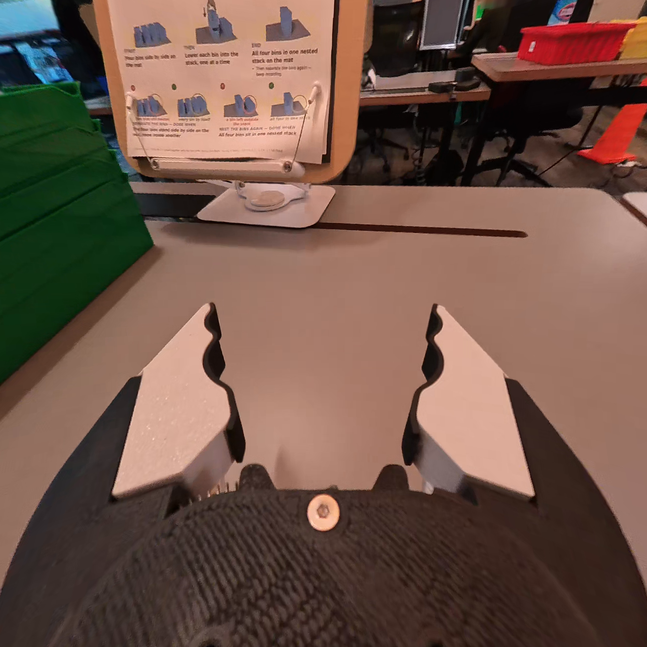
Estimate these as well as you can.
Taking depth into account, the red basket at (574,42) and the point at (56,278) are 1828 mm apart.
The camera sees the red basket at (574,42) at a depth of 1068 mm.
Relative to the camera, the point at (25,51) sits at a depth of 3480 mm.
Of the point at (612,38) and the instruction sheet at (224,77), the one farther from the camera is the point at (612,38).
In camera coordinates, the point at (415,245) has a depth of 381 mm.
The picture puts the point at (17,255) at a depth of 257 mm.
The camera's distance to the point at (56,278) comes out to 295 mm.
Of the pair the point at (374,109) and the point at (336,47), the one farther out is the point at (374,109).
